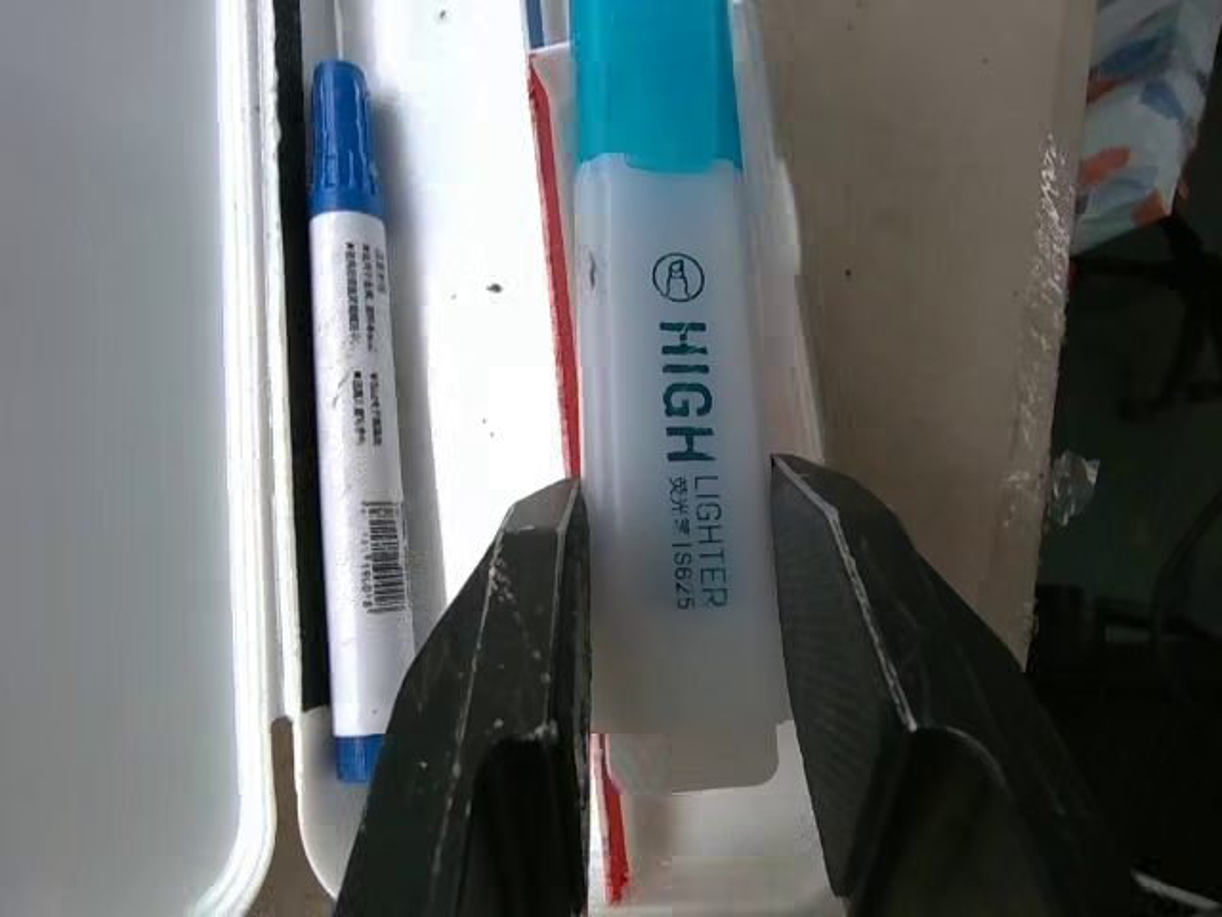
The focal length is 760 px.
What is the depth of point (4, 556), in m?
0.11
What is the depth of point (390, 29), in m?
0.16
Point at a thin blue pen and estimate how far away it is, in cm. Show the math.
Location: (356, 440)
Endpoints: (317, 422), (395, 418)
Size in pixels = sqrt((395 - 317)^2 + (422 - 418)^2) = 78 px
Actual size ≈ 1.4 cm
Depth = focal length * actual size / size in pixels = 760 * 1.4 / 78 = 13.6 cm
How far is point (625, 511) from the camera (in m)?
0.10
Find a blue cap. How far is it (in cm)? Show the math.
Location: (657, 86)
Endpoints: (577, 90), (733, 81)
Size in pixels = sqrt((733 - 577)^2 + (90 - 81)^2) = 156 px
Actual size ≈ 2.4 cm
Depth = focal length * actual size / size in pixels = 760 * 2.4 / 156 = 11.7 cm
